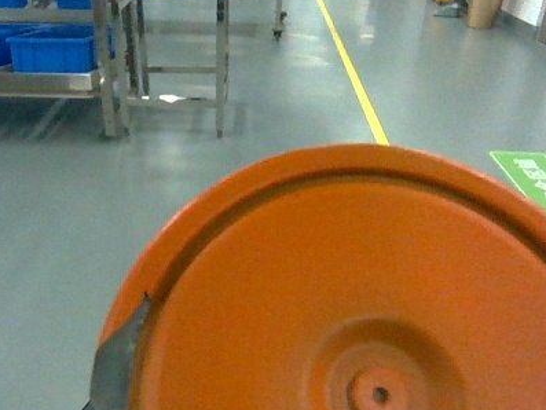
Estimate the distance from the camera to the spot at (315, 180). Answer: 7.2 cm
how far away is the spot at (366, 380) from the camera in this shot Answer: 7.8 cm
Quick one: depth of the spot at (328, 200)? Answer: 7.2 cm
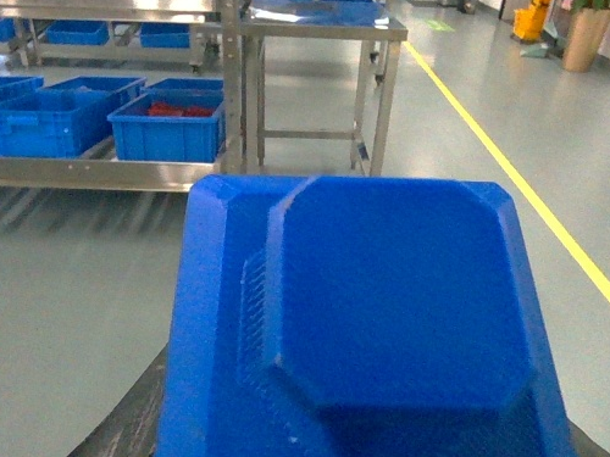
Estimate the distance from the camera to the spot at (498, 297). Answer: 6.3 cm
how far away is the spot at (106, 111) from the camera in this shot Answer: 187.5 cm
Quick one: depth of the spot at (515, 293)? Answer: 6.3 cm
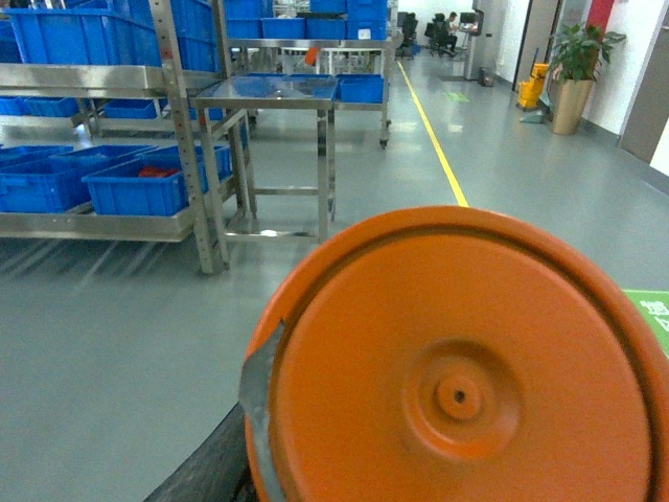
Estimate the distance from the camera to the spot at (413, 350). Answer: 8.0 cm
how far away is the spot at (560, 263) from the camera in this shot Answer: 7.0 cm
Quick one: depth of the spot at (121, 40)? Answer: 139.2 cm
